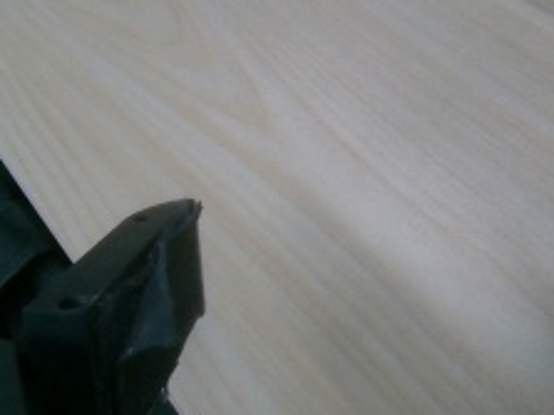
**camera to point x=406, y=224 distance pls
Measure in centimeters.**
Roughly 13 cm from the viewpoint.

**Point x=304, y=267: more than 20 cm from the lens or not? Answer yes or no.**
No

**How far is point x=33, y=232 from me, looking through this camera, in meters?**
I'd say 0.25 m.

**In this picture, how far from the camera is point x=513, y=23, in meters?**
I'd say 0.14 m.

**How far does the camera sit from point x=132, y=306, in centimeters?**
It's about 7 cm away.

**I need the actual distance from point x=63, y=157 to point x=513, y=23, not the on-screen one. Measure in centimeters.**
About 14 cm apart.

